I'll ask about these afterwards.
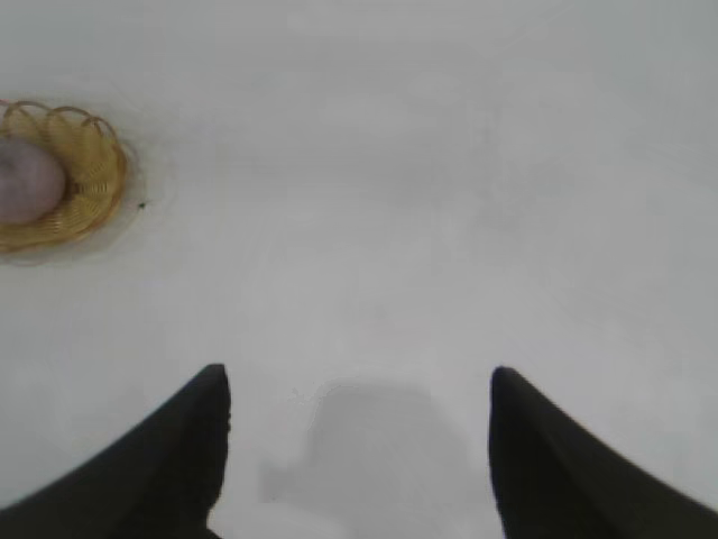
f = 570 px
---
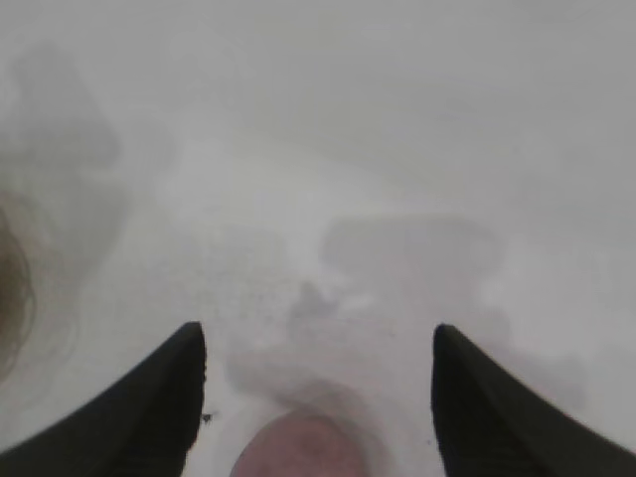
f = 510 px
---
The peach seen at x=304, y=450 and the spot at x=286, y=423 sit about 2.1 centimetres from each other.
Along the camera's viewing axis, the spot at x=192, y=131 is 26.8 centimetres out.
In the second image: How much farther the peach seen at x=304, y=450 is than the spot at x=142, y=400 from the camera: 12.0 centimetres.
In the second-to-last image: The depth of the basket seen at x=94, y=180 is 45.4 centimetres.
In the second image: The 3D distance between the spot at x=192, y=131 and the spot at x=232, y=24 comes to 6.1 centimetres.
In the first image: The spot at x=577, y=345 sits 43.3 centimetres from the camera.
